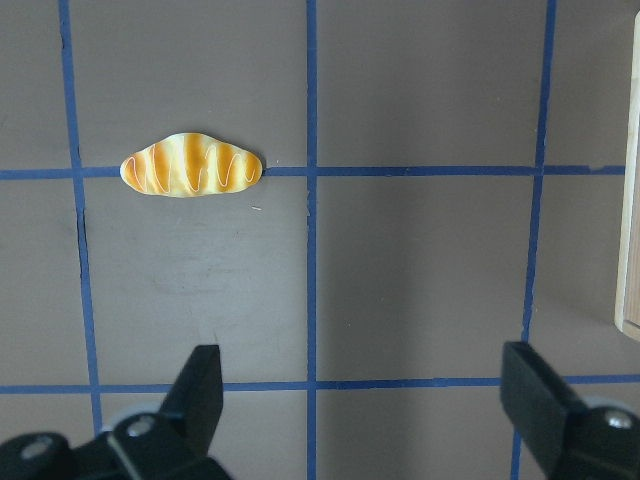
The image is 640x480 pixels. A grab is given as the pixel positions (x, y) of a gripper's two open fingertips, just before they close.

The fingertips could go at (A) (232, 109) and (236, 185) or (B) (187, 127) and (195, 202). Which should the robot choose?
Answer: B

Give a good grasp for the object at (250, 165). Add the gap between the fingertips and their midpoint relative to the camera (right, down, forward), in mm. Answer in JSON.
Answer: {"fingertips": [[189, 123], [199, 205]], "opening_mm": 82, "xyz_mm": [-134, -74, 471]}

